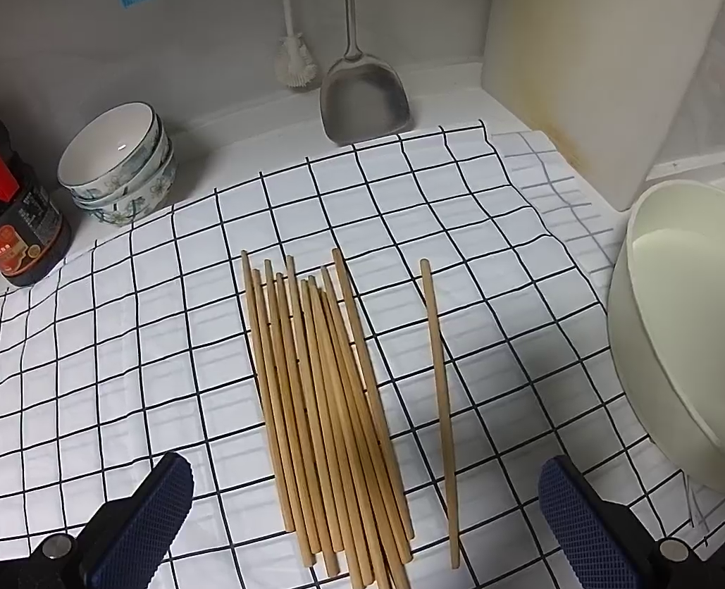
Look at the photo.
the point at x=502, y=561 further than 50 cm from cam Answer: no
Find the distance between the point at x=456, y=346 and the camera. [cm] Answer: 31.9 cm
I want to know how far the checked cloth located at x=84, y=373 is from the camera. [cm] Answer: 31.8 cm
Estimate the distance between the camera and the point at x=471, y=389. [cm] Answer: 29.8 cm
